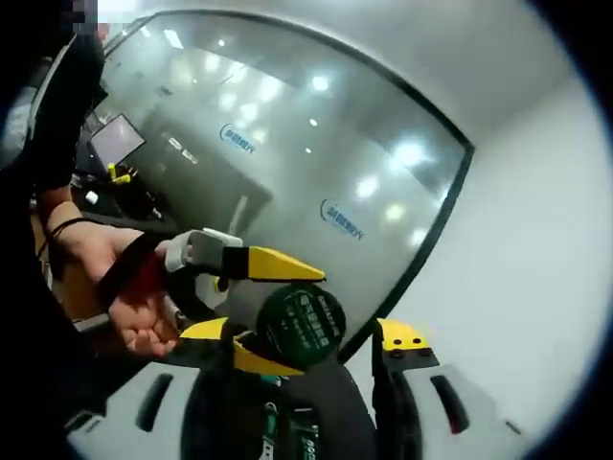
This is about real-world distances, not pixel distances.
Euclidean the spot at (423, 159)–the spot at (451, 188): 0.25 metres
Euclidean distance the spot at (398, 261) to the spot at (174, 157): 1.29 metres
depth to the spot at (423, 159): 0.95 metres
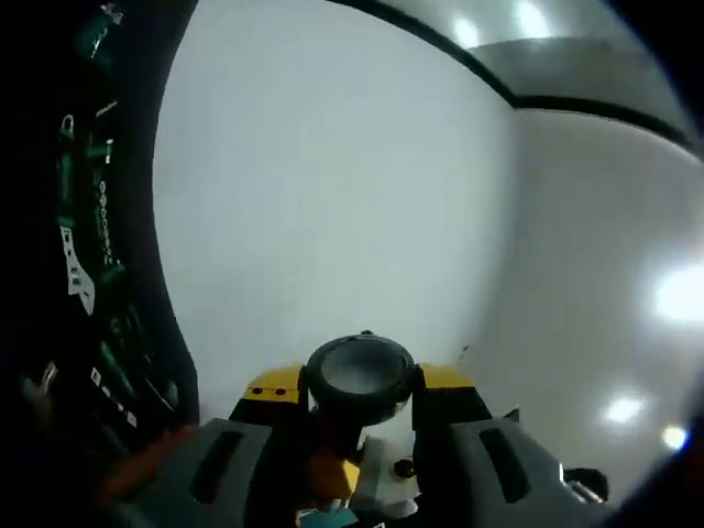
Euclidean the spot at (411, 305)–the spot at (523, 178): 1.00 metres
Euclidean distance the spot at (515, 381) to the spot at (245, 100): 1.90 metres
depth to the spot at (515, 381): 1.11 metres
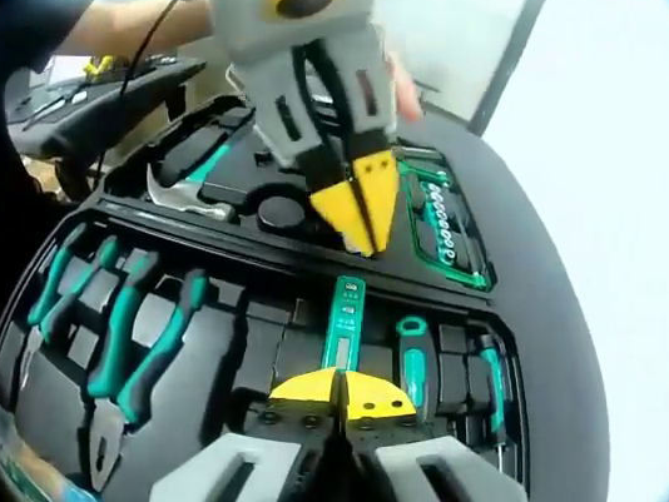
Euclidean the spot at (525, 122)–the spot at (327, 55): 0.68 metres
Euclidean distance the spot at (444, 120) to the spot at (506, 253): 0.56 metres
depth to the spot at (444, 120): 0.66 metres
